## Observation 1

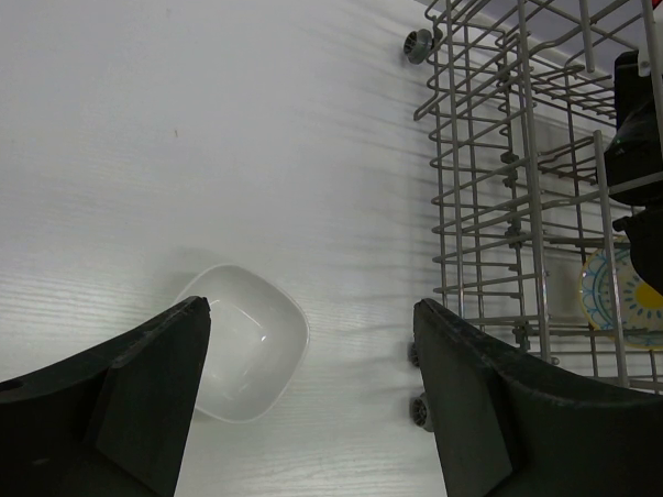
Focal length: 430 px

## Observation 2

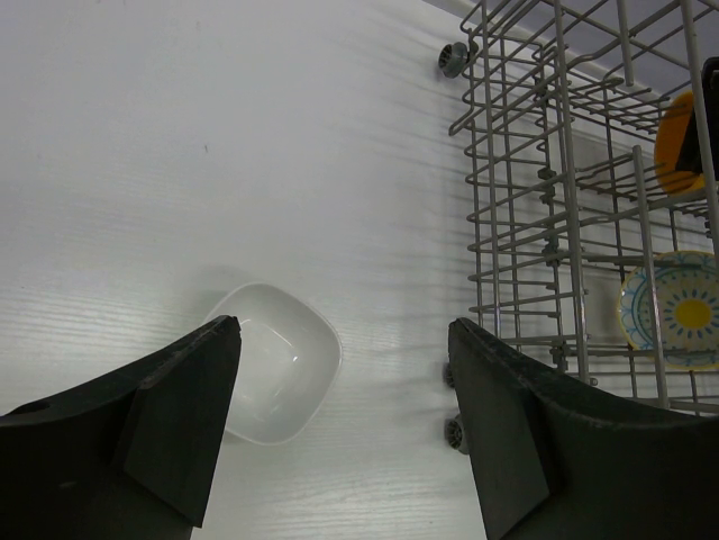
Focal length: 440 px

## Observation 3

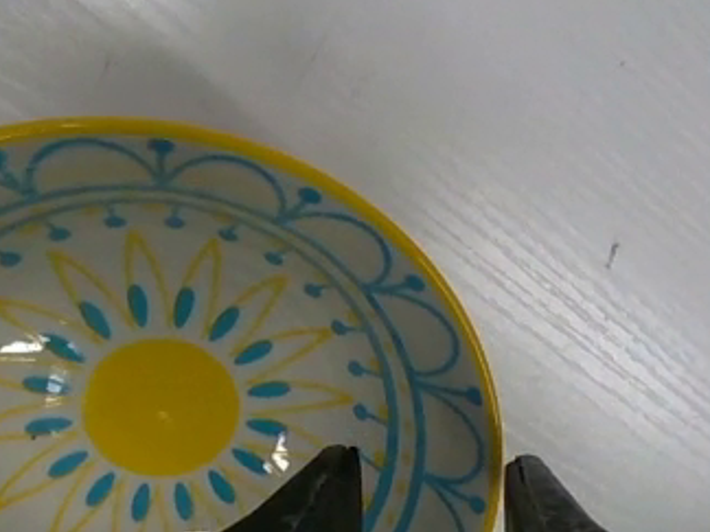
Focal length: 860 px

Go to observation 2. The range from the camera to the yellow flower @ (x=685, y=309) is 0.473 m.
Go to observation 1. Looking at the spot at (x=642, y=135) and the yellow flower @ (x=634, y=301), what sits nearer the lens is the spot at (x=642, y=135).
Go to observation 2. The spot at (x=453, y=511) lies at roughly 0.393 m from the camera.
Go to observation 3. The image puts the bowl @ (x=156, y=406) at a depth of 0.184 m.
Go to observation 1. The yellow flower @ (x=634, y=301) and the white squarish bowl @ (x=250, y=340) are 0.427 m apart.
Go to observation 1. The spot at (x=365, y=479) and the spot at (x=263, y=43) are 0.414 m apart.
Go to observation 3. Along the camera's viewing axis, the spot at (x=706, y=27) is 0.192 m out.
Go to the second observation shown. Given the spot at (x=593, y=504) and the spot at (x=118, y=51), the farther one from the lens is the spot at (x=118, y=51).
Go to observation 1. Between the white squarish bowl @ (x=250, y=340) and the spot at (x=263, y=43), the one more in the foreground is the white squarish bowl @ (x=250, y=340).
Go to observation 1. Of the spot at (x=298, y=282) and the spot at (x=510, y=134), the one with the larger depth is the spot at (x=510, y=134).
